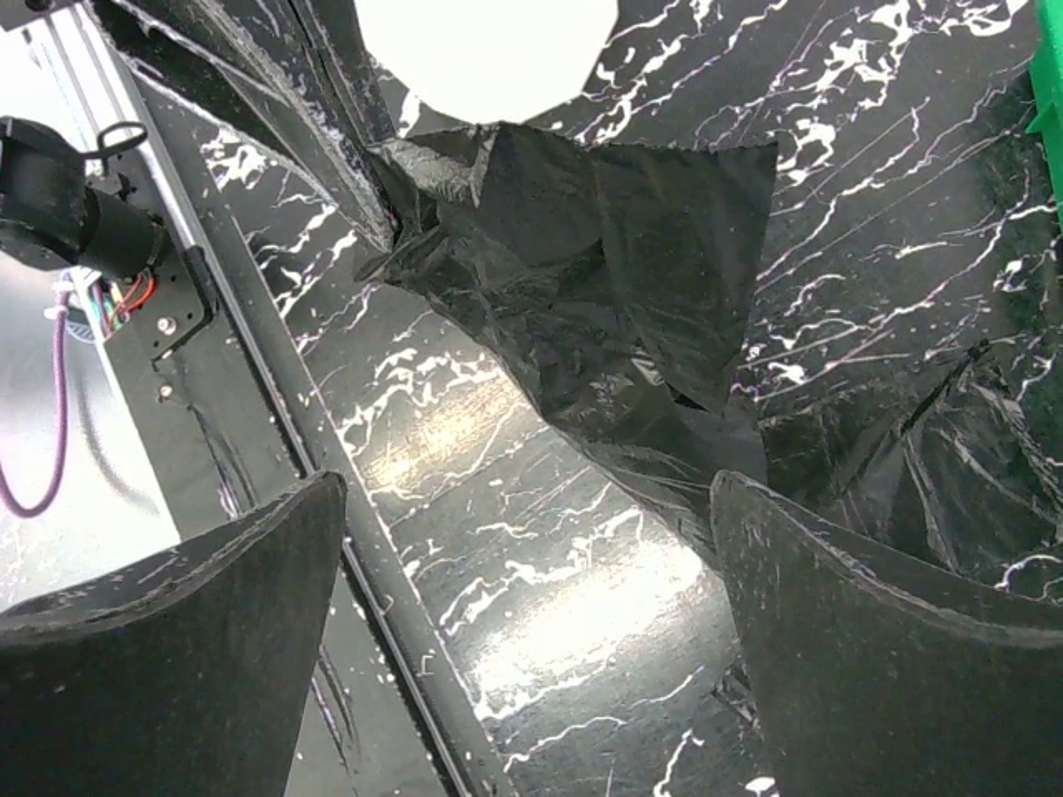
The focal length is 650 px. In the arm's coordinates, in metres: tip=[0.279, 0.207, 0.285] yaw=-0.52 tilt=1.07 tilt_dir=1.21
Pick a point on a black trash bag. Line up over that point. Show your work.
Black trash bag: pixel (552, 224)
Spot straight below the gripper: (663, 507)
Gap right in the image ≈ 0.011 m (measured parallel to the ground, though from here the point appears left of the landing spot)
Gap up in the image ≈ 0.056 m
Image right, in the arm's axes = (cos(yaw), sin(yaw)) = (cos(-0.52), sin(-0.52)) = (0.868, -0.497)
Image up, in the arm's axes = (-sin(yaw), cos(yaw)) = (0.497, 0.868)
Move = gap right × image right + gap up × image up = 0.011 × (0.868, -0.497) + 0.056 × (0.497, 0.868) = (0.037, 0.043) m
Target = tip + move = (0.279, 0.207) + (0.037, 0.043) = (0.316, 0.250) m
Distance to move = √(0.037² + 0.043²) = 0.057 m
Lined up before moving (within 0.02 m)? 0.057 ≥ 0.02, so no
